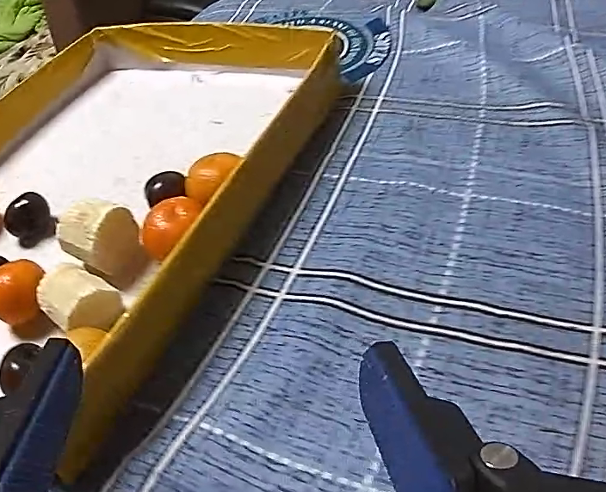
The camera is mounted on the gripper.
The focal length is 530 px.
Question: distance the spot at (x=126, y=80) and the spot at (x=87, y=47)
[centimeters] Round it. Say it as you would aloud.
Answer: five centimetres

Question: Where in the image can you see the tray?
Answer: (x=288, y=108)

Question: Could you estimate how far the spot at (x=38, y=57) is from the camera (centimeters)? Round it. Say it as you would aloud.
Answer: one hundred sixty-one centimetres

